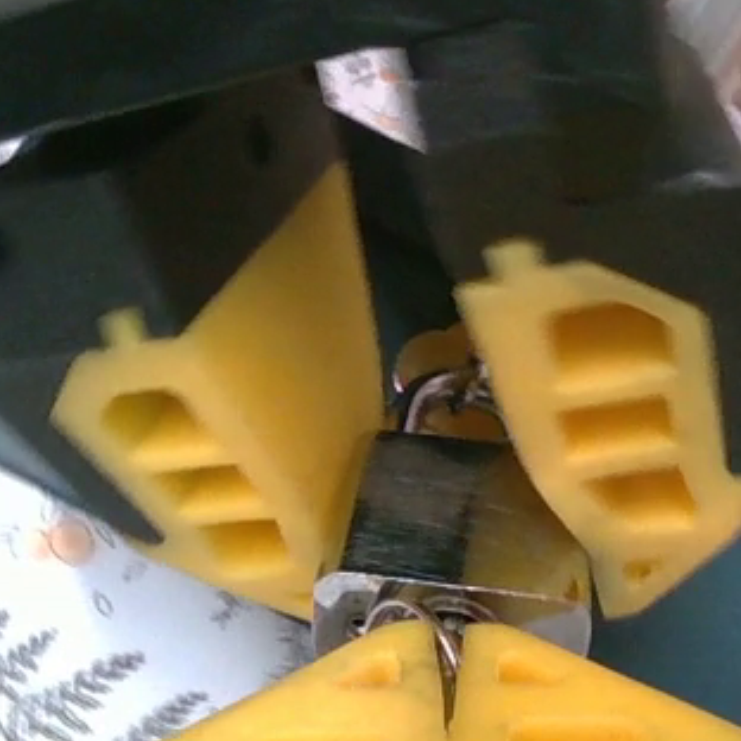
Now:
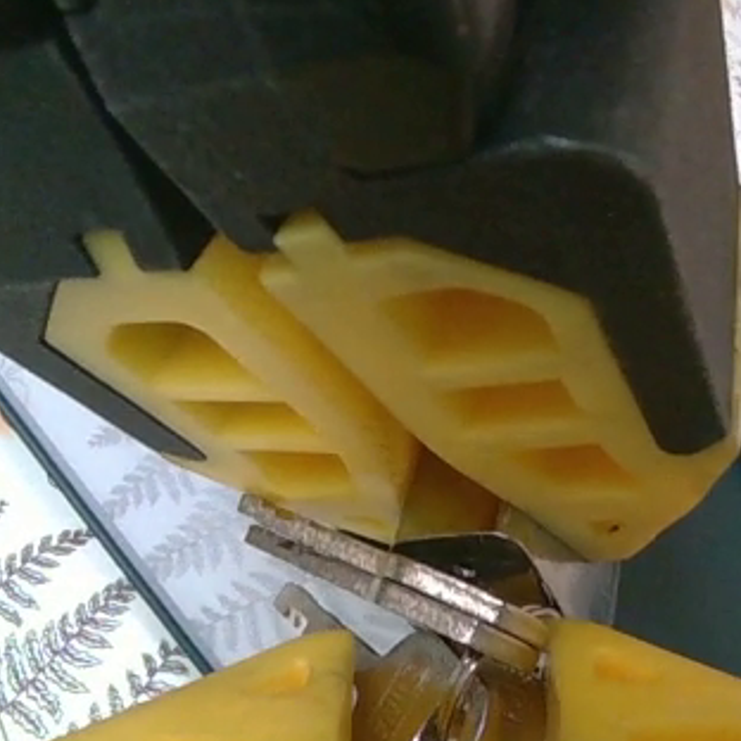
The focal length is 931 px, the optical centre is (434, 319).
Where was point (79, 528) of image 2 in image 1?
[130, 653]
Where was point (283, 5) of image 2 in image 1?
moved
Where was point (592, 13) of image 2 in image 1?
moved
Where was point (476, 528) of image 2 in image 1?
moved
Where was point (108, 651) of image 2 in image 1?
out of view
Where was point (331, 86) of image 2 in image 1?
moved
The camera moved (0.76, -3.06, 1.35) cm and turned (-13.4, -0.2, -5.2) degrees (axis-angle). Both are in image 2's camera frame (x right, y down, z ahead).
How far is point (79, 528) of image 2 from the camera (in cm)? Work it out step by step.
Same point in image 1: (130, 653)
Lens distortion: small
Without the rotation = (130, 653) rotated by (13.4, 0.2, 5.2) degrees = (131, 396)
Parallax in y = 396 - 528 = -132 px
Pixels from centre = 396 - 319 = 77 px
Depth = (focal length * move down - pixels from centre * move ahead) / parallax = (931 * (-3.06) - 77 * 1.35) / (-132) = (-2848.86 - 103.95) / (-132) = -2952.81 / (-132) = 22.4 cm
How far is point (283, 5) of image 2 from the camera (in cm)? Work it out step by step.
Same point in image 1: it moved, so can't triangulate
Depth by eye ~ 4.0 cm
